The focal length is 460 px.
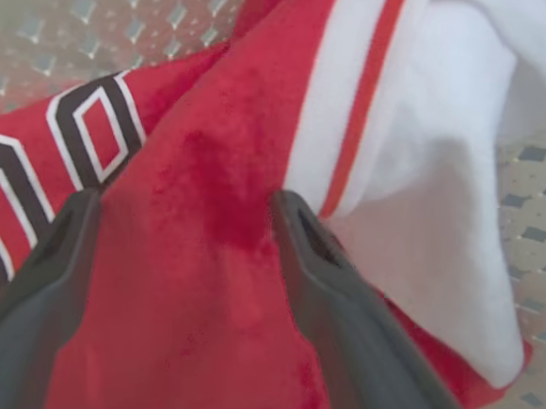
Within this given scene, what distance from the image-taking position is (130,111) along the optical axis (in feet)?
0.401

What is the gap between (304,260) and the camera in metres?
0.086

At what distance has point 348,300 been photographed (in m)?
0.078

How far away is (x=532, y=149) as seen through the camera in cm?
14.5

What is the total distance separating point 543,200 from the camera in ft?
0.494

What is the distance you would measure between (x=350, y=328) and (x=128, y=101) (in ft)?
0.277

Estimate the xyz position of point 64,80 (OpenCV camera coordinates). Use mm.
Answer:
(-54, -33, 112)

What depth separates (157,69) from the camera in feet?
0.410

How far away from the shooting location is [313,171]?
109 mm

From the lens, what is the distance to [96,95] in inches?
4.66

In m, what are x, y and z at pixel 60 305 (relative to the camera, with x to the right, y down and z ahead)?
(-0.036, 0.017, 0.076)

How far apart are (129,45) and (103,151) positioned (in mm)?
30

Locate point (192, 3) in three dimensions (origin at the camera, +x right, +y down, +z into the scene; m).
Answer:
(-0.020, -0.052, 0.113)

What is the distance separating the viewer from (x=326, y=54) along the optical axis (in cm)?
9.9
